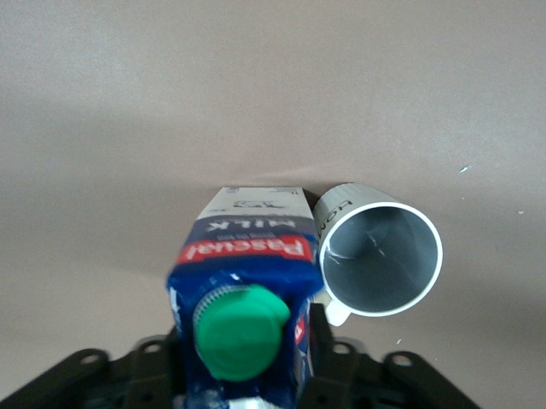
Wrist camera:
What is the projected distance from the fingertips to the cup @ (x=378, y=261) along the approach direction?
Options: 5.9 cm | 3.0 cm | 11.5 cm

11.5 cm

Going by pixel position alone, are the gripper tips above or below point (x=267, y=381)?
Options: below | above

above

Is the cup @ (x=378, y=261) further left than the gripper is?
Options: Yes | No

No

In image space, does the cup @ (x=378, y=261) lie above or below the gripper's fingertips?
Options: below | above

above

